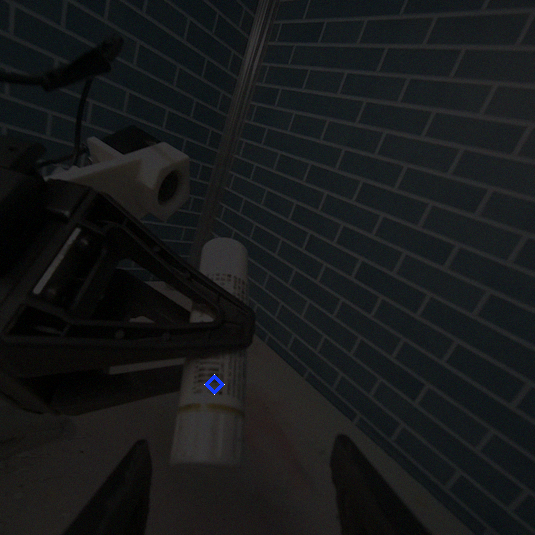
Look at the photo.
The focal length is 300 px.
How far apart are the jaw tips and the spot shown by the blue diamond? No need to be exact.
2 centimetres

